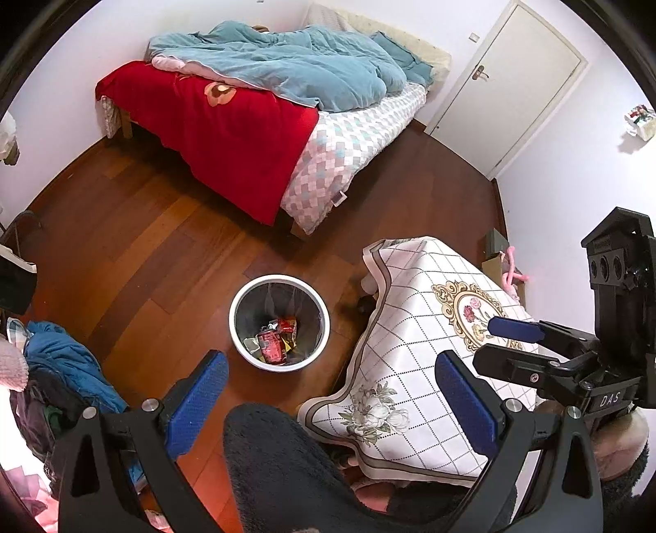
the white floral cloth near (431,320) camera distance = 51 cm
